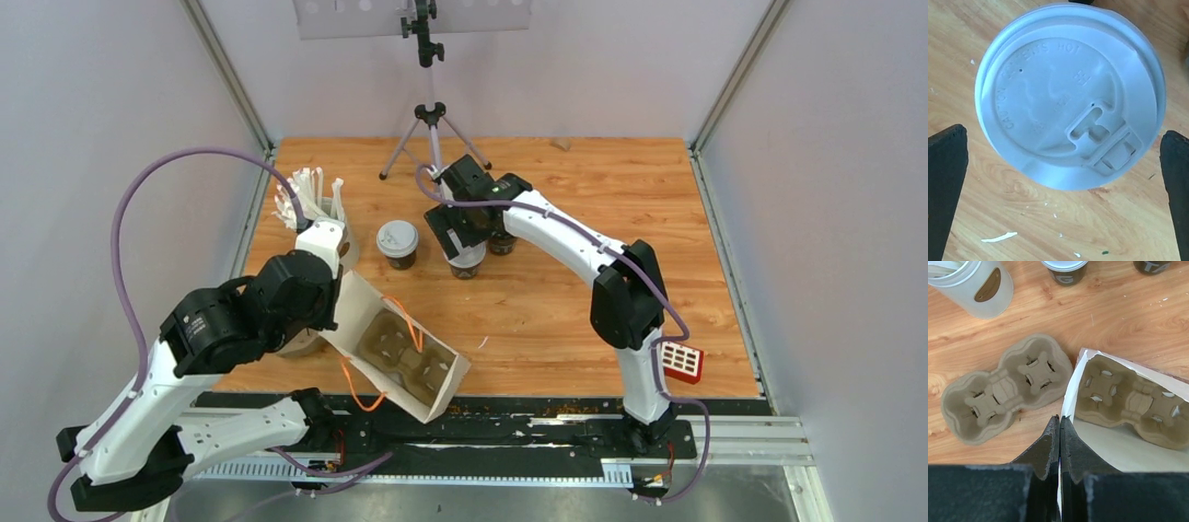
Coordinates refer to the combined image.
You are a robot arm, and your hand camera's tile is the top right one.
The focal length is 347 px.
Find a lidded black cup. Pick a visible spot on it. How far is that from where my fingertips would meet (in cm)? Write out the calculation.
Where the fingertips would meet: pixel (1062, 133), depth ~ 14.9 cm
Lidded black cup: pixel (1069, 105), depth ~ 15.5 cm
Forward = object depth - fingertip depth = 15.5 - 14.9 = 0.6 cm
Right of the fingertips ~ 0.3 cm
Down from the fingertips ~ -1.2 cm
Distance = sqrt(forward**2 + right**2 + down**2) = sqrt(0.6**2 + 0.3**2 + (-1.2)**2) = 1.4 cm
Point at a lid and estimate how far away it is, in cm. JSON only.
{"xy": [1061, 85], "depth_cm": 15.2}
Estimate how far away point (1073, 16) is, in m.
0.14
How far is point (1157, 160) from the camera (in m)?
0.28
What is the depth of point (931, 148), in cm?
11.3
